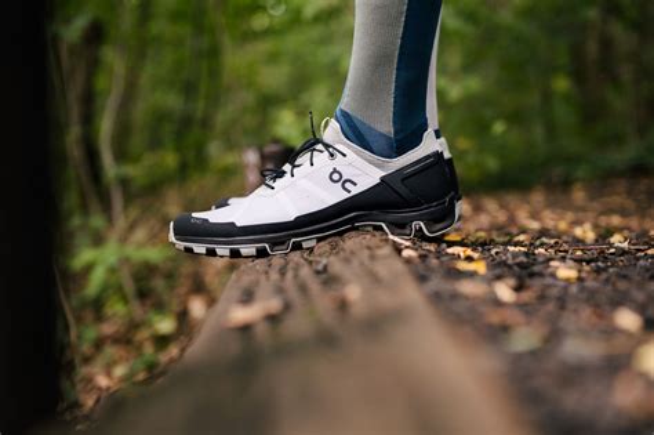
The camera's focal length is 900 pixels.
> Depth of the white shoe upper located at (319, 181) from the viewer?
0.892 metres.
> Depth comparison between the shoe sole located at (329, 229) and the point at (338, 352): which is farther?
The shoe sole located at (329, 229).
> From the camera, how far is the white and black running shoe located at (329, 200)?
0.885 metres.
